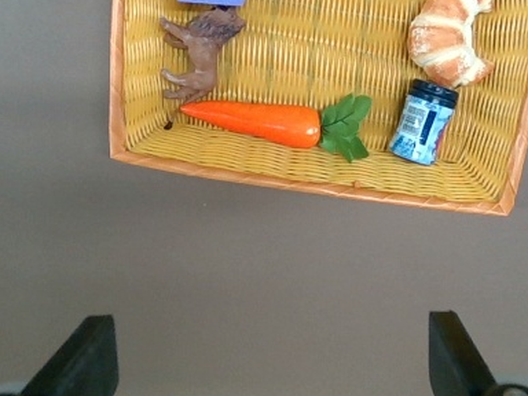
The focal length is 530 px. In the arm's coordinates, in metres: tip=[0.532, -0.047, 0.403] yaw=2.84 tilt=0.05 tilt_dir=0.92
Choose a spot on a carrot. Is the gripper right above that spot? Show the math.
Carrot: at (296, 125)
Spot straight below the gripper: (301, 127)
Error right in the picture ≈ -0.005 m
Error up in the picture ≈ 0.002 m
Picture right, in the arm's axes = (cos(yaw), sin(yaw)) = (cos(2.84), sin(2.84)) = (-0.955, 0.297)
Picture up, in the arm's axes = (-sin(yaw), cos(yaw)) = (-0.297, -0.955)
Move = error right * picture right + error up * picture up = -0.005 * (-0.955, 0.297) + 0.002 * (-0.297, -0.955) = (0.004, -0.003) m
Target = tip + move = (0.532, -0.047) + (0.004, -0.003) = (0.536, -0.050) m
Length of the move = sqrt(0.004^2 + (-0.003)^2) = 0.005 m
Lined up (within 0.02 m)? 0.005 < 0.02, so yes
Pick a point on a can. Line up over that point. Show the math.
Can: at (431, 103)
Spot straight below the gripper: (301, 127)
Error right in the picture ≈ 0.125 m
Error up in the picture ≈ 0.023 m
Picture right, in the arm's axes = (cos(yaw), sin(yaw)) = (cos(2.84), sin(2.84)) = (-0.955, 0.297)
Picture up, in the arm's axes = (-sin(yaw), cos(yaw)) = (-0.297, -0.955)
Move = error right * picture right + error up * picture up = 0.125 * (-0.955, 0.297) + 0.023 * (-0.297, -0.955) = (-0.126, 0.015) m
Target = tip + move = (0.532, -0.047) + (-0.126, 0.015) = (0.406, -0.032) m
Length of the move = sqrt((-0.126)^2 + 0.015^2) = 0.127 m
Lined up already (within 0.02 m)? 0.127 >= 0.02, so no
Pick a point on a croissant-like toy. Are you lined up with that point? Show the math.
Croissant-like toy: at (439, 41)
Spot straight below the gripper: (301, 127)
Error right in the picture ≈ 0.132 m
Error up in the picture ≈ 0.082 m
Picture right, in the arm's axes = (cos(yaw), sin(yaw)) = (cos(2.84), sin(2.84)) = (-0.955, 0.297)
Picture up, in the arm's axes = (-sin(yaw), cos(yaw)) = (-0.297, -0.955)
Move = error right * picture right + error up * picture up = 0.132 * (-0.955, 0.297) + 0.082 * (-0.297, -0.955) = (-0.150, -0.039) m
Target = tip + move = (0.532, -0.047) + (-0.150, -0.039) = (0.382, -0.086) m
Length of the move = sqrt((-0.150)^2 + (-0.039)^2) = 0.155 m
Lined up (within 0.02 m)? 0.155 >= 0.02, so no
